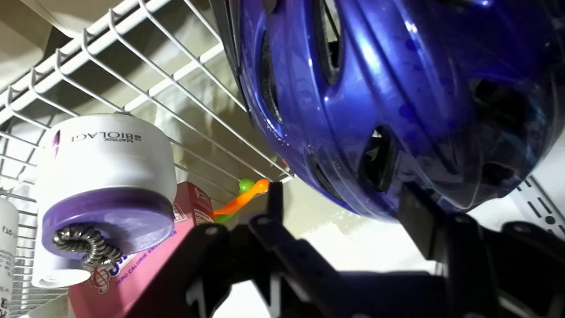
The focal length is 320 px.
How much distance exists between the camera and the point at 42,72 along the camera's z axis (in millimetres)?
233

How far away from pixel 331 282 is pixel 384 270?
0.353 meters

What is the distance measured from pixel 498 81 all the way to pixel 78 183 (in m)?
0.254

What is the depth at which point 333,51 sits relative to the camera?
14.9 centimetres

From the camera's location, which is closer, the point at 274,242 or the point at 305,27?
the point at 274,242

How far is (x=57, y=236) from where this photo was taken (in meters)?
0.212

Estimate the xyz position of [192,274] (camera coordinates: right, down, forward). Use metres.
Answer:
(-0.027, 0.033, 0.093)

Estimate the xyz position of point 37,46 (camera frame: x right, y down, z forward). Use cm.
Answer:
(-32.7, -15.2, 42.9)

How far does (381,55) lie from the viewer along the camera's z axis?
131 millimetres

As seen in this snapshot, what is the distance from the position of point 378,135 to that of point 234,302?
0.397m

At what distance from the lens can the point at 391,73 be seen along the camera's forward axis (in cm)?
13.3

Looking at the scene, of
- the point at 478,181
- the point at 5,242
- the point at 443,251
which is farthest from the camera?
the point at 5,242

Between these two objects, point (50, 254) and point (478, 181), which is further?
point (50, 254)

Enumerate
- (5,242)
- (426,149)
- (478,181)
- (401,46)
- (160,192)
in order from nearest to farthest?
1. (401,46)
2. (426,149)
3. (478,181)
4. (160,192)
5. (5,242)

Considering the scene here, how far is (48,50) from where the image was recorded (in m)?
0.462

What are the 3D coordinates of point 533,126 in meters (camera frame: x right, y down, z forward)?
(0.123, -0.017, 0.160)

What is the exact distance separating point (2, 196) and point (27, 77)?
5.61 inches

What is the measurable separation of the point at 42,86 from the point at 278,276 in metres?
0.225

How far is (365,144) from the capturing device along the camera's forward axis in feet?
0.519

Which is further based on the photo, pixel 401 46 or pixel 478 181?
pixel 478 181

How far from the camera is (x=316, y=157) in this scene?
0.177 m

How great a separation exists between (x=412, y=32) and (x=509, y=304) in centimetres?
10.3

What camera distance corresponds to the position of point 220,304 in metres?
0.119
